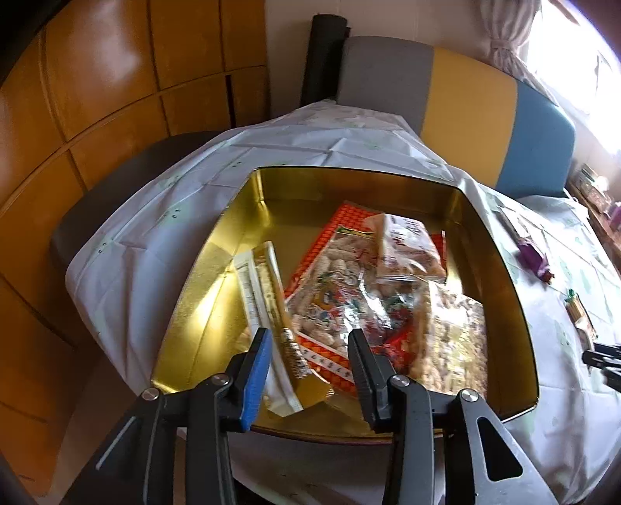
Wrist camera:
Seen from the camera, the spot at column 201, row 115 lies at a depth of 75.8 centimetres.
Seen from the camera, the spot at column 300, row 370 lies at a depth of 13.9 centimetres.
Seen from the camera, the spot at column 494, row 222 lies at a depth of 28.4 centimetres.
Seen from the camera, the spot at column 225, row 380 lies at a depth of 7.5 centimetres.
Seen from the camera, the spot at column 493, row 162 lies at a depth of 66.0 centimetres.
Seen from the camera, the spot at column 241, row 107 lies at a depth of 94.4 centimetres.
